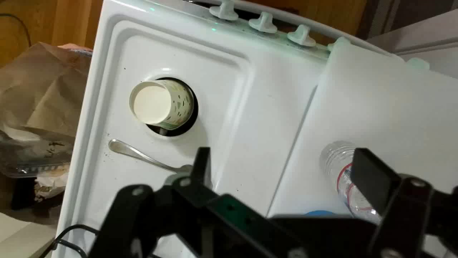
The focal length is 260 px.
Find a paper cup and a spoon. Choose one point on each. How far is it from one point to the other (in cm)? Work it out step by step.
Paper cup: at (161, 99), depth ≈ 35.9 cm
Spoon: at (118, 146), depth ≈ 46.5 cm
Difference across the image ≈ 12.5 cm
Depth difference = 46.5 - 35.9 = 10.6 cm
Total distance = sqrt(difference across the image^2 + depth difference^2) = sqrt(12.5^2 + 10.6^2) = 16.4 cm
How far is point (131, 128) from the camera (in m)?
0.458
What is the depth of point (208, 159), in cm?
14.1
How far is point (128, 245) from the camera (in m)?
0.080
